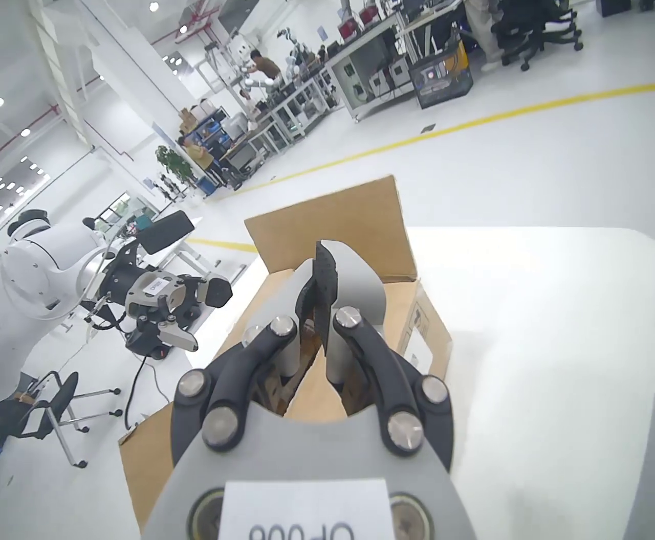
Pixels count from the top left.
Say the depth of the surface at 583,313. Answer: approximately 0.283 meters
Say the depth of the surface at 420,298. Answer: approximately 0.272 meters
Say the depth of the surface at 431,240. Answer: approximately 0.514 meters
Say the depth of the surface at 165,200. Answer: approximately 6.089 meters
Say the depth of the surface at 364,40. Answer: approximately 2.773 meters
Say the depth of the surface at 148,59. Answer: approximately 4.211 meters
